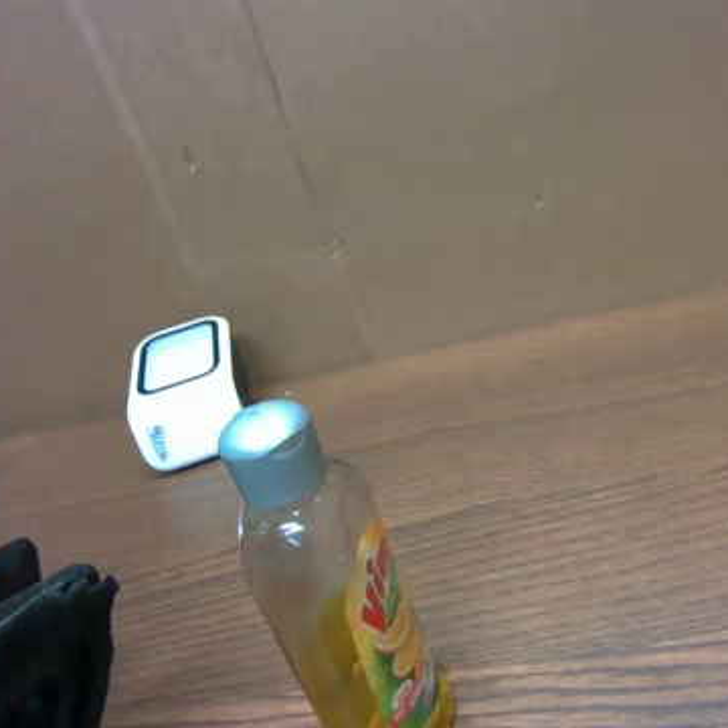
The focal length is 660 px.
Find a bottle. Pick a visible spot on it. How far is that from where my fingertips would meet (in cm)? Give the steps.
Where the fingertips would meet: at (456, 602), depth ≈ 9.5 cm
Bottle: at (326, 585), depth ≈ 22.1 cm
Ahead = object depth - fingertip depth = 22.1 - 9.5 = 12.6 cm
Right of the fingertips ≈ -4.4 cm
Down from the fingertips ≈ 4.1 cm
Total distance = √(ahead² + right² + down²) = √(12.6² + (-4.4)² + 4.1²) = 14.0 cm
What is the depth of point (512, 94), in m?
0.54
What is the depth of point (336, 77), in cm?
54.3
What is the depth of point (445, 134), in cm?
55.8
